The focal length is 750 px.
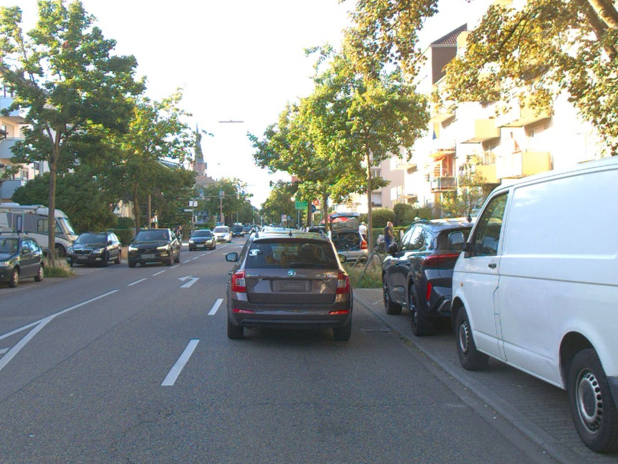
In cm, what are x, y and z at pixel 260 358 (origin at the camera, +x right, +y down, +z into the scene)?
(-58, 144, 896)

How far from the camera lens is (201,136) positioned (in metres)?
42.0

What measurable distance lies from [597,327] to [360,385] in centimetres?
287

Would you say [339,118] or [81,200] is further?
[81,200]

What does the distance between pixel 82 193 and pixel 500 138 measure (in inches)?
1036

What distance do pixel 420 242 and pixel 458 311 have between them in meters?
2.68

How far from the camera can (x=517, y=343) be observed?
6794mm

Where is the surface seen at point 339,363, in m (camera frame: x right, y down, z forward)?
(0.36, 1.44, 8.66)

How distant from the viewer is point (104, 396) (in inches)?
268

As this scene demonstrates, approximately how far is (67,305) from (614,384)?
12514mm

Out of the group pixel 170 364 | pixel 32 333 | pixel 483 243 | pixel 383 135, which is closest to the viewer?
pixel 483 243

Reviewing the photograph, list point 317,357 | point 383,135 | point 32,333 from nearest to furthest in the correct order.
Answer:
point 317,357 < point 32,333 < point 383,135

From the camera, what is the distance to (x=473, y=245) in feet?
26.0

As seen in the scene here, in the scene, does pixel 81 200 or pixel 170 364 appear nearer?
pixel 170 364

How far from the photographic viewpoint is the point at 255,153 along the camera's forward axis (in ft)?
179

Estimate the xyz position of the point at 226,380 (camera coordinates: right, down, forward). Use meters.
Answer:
(-0.84, 1.43, 7.57)

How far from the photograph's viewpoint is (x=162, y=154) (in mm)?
46328

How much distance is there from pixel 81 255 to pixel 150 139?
11218mm

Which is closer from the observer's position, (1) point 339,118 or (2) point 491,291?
(2) point 491,291

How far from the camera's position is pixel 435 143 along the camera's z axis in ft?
189

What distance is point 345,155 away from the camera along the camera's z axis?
22617 millimetres

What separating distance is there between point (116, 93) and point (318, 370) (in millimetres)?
18152

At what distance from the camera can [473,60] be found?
1640cm
